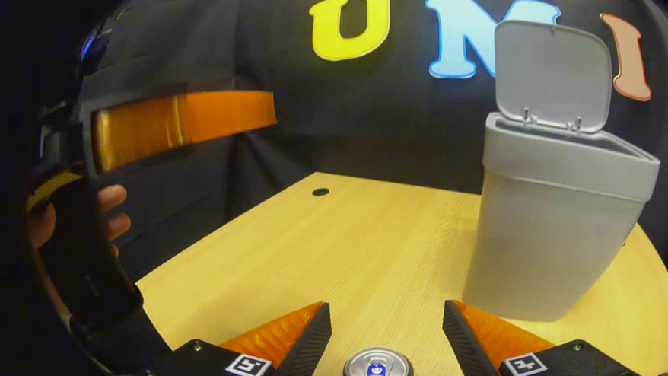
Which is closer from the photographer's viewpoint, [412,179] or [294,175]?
[412,179]

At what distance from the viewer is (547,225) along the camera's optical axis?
0.549ft

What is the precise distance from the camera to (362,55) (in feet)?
1.892

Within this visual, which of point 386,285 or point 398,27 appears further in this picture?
point 398,27

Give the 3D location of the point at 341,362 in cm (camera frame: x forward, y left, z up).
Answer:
(22.8, 0.6, -24.4)

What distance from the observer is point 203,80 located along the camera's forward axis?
2.667ft

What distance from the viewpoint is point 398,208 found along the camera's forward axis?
1.885 ft

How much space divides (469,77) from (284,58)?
61.0 cm

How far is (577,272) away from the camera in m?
0.155

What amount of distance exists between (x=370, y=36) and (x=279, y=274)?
0.680m

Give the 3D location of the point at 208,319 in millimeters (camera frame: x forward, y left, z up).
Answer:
(311, 229, -236)

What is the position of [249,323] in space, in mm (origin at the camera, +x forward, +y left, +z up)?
(305, 145, -227)

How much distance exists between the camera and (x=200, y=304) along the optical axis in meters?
0.345

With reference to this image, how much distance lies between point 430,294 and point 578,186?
0.274 metres

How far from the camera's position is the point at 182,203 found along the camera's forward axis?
984mm

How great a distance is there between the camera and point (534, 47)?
203 millimetres

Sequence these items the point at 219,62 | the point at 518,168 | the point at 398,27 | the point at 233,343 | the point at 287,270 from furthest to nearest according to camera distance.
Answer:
the point at 219,62, the point at 398,27, the point at 287,270, the point at 518,168, the point at 233,343

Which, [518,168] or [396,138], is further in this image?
[396,138]

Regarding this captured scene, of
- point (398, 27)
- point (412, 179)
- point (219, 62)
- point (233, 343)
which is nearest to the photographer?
point (233, 343)

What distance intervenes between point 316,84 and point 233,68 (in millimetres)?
410

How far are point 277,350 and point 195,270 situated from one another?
0.463 m

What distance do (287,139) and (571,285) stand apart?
903 millimetres

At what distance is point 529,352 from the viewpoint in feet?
0.171
